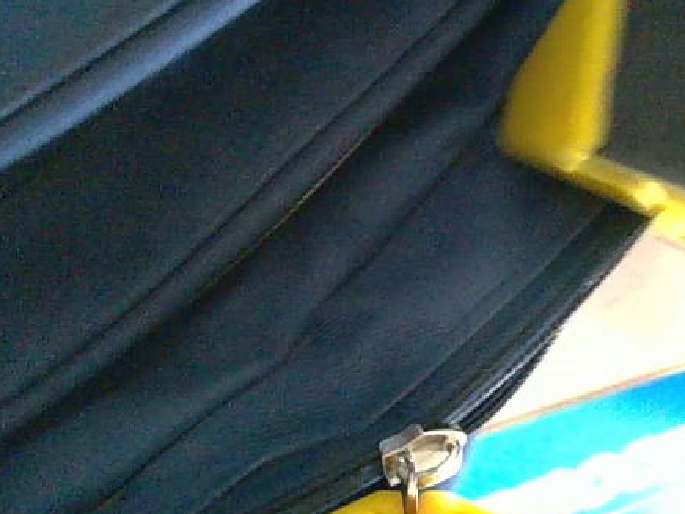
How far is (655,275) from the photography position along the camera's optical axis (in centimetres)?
19.2

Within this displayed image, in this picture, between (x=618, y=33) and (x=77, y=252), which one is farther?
(x=77, y=252)

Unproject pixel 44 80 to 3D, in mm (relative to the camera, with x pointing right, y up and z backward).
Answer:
(-62, 37, -138)

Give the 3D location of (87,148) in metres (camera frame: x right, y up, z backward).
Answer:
(-0.057, 0.024, -0.146)

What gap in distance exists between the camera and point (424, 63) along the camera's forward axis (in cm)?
15.5

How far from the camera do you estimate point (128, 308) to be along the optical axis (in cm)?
14.9

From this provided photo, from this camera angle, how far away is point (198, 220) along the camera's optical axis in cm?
15.1

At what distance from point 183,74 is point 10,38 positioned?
0.03 m

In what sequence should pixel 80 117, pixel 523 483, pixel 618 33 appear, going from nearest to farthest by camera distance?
pixel 618 33, pixel 80 117, pixel 523 483

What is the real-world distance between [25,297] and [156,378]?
0.111 ft

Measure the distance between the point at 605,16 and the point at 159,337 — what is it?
118 millimetres

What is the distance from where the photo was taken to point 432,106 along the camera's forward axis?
0.519 feet

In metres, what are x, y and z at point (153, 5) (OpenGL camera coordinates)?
(-0.040, 0.054, -0.140)

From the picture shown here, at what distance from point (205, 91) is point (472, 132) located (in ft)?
0.21

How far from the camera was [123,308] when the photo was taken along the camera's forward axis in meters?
0.15

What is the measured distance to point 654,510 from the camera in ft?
0.66

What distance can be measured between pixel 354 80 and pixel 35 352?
0.10m

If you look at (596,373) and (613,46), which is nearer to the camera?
(613,46)

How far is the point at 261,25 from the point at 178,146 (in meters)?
0.03

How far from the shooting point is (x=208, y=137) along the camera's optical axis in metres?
0.15

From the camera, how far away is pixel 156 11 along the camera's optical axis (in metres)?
0.14

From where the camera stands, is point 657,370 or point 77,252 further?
point 657,370

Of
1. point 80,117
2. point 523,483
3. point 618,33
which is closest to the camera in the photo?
point 618,33
